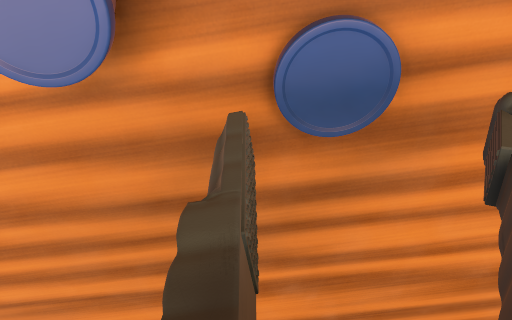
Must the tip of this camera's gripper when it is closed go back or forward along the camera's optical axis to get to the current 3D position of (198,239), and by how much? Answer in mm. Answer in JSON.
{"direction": "back", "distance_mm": 86}

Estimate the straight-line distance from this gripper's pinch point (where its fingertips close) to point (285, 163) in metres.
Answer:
0.085

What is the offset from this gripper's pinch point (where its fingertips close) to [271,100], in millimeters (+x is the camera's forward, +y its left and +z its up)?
(46, -13, 29)

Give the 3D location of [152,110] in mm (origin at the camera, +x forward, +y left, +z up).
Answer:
(250, 72, 34)

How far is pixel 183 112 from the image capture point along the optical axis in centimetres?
25.2

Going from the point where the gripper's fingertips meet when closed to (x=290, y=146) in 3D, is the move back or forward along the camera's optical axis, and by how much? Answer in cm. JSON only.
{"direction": "forward", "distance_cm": 7.0}

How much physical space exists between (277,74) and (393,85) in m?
0.075

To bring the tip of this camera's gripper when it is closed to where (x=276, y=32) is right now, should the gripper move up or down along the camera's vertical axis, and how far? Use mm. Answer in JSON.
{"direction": "up", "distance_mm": 66}

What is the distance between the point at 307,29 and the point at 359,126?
3.03 inches

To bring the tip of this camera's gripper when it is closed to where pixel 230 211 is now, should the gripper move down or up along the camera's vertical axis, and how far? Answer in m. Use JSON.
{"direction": "down", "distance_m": 0.030}

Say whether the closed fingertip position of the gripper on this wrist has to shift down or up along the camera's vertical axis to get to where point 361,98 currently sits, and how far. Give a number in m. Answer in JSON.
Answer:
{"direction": "up", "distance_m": 0.028}

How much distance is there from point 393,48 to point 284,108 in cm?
7.5

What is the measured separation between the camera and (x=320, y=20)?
0.210 m

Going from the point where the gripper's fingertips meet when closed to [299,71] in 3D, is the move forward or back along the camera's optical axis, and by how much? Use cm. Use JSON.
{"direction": "forward", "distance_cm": 2.0}

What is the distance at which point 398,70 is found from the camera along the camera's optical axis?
224 mm

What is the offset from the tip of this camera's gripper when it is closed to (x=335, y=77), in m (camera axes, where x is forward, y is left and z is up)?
(0.024, -0.053, 0.040)

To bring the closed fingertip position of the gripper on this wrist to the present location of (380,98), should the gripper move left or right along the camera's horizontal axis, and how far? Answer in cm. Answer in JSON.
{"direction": "right", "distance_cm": 8.4}

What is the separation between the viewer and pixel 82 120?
0.252 metres

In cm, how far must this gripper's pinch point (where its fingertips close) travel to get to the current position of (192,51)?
7.1

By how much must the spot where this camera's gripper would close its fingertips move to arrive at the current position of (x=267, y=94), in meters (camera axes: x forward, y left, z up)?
(0.043, -0.010, 0.032)
